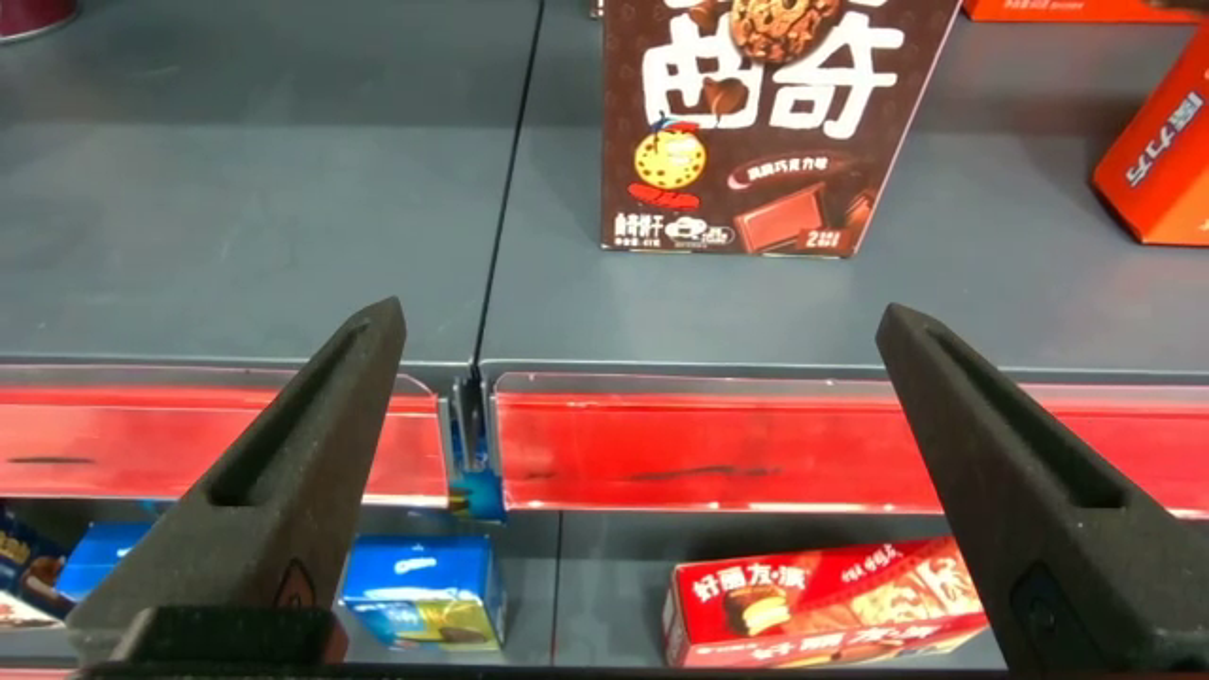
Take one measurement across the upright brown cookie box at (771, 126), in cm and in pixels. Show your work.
Real span ≈ 10.8 cm
Edges: (604, 125), (908, 128)
Apparent span = √((908 − 604)² + (128 − 125)²) = 304 px
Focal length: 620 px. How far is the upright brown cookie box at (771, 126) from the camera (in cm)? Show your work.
Depth = focal length × real span ÷ apparent span = 620 × 10.8 ÷ 304 = 22.0 cm
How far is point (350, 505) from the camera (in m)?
0.09
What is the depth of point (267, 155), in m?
0.28
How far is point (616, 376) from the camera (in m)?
0.21
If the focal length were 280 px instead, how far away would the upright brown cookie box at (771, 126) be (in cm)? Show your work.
Depth = focal length × real span ÷ apparent span = 280 × 10.8 ÷ 304 = 9.9 cm
